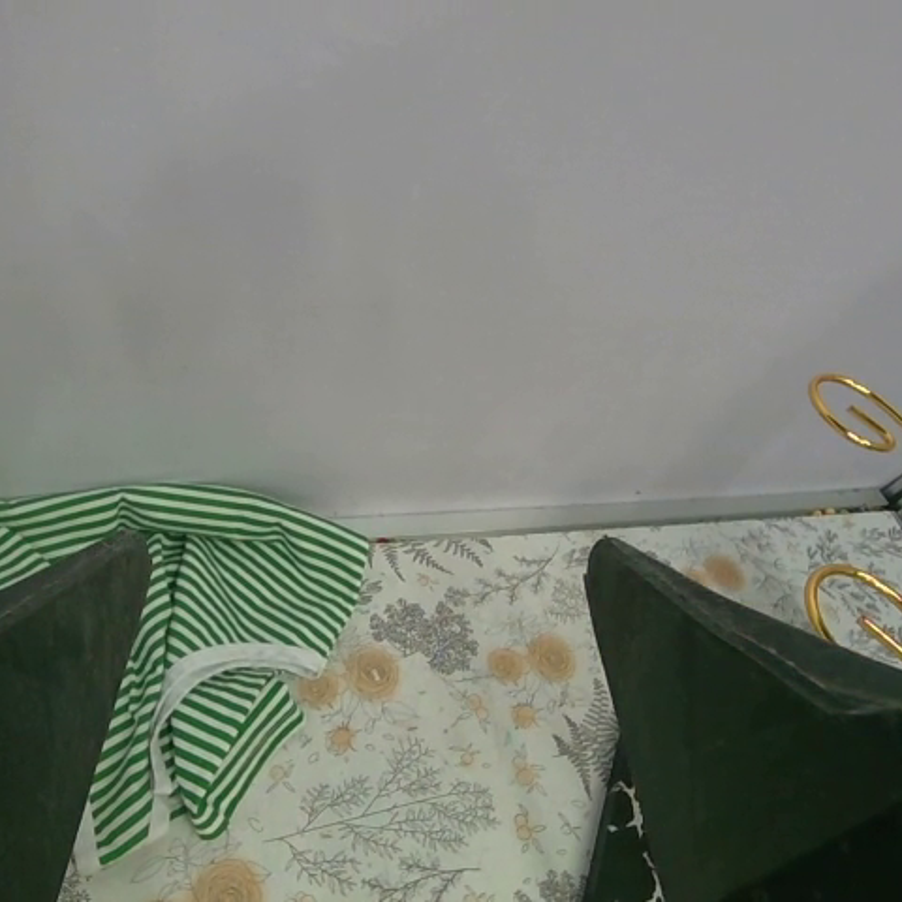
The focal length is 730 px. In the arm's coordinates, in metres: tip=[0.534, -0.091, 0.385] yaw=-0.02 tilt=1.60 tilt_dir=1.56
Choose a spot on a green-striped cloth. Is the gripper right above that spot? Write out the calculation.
Green-striped cloth: pixel (252, 592)
Where the gripper would land: below the image
Offset right in the image ≈ 0.005 m
Offset up in the image ≈ 0.198 m
Image right, in the arm's axes = (cos(yaw), sin(yaw)) = (cos(-0.02), sin(-0.02)) = (1.000, -0.020)
Image up, in the arm's axes = (-sin(yaw), cos(yaw)) = (0.020, 1.000)
Move = offset right × image right + offset up × image up = 0.005 × (1.000, -0.020) + 0.198 × (0.020, 1.000) = (0.009, 0.198) m
New position = tip + move = (0.534, -0.091) + (0.009, 0.198) = (0.543, 0.107) m
Length of the move = √(0.009² + 0.198²) = 0.198 m
Lined up (within 0.02 m)? 0.198 ≥ 0.02, so no
